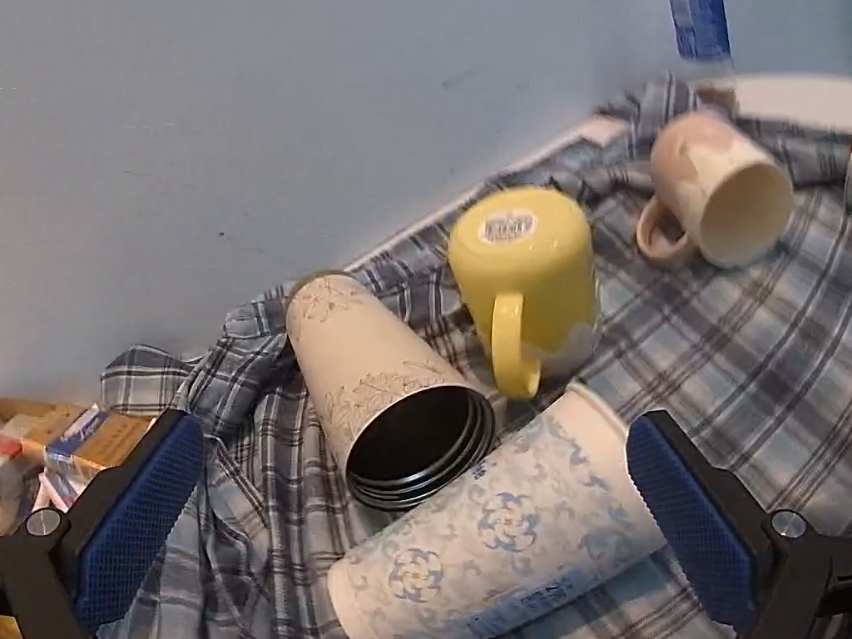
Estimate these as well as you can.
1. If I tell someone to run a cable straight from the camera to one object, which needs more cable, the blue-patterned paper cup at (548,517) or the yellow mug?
the yellow mug
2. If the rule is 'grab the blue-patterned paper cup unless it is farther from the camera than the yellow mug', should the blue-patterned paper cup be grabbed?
yes
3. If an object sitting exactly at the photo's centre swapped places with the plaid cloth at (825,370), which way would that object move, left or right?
right
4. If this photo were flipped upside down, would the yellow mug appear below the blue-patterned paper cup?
yes
